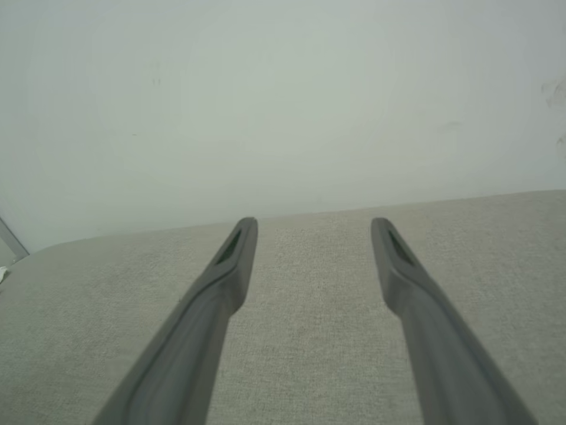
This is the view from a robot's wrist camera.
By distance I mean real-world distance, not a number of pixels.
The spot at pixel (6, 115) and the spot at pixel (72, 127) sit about 18.4 cm from each other.
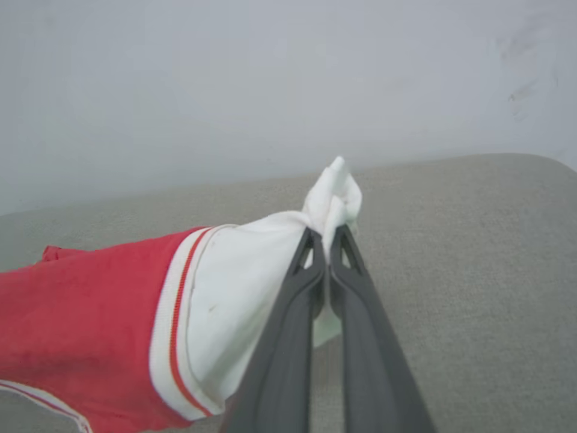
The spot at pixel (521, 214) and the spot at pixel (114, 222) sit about 53.9 cm from each other.
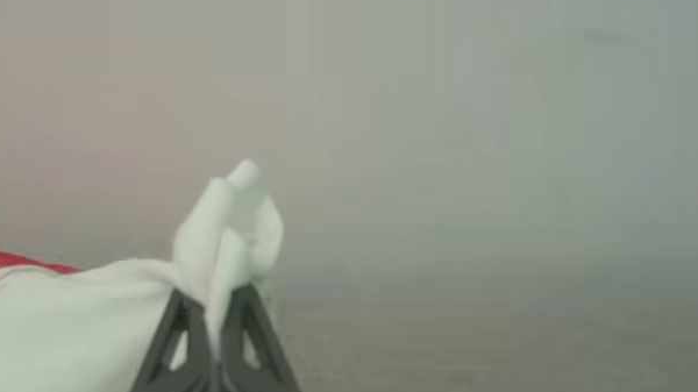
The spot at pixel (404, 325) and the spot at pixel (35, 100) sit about 26.2 cm from each other.
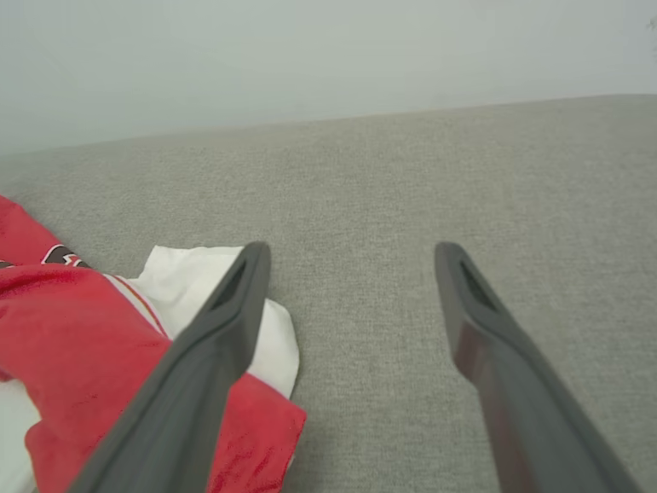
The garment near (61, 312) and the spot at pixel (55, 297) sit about 5.7 cm from each other.
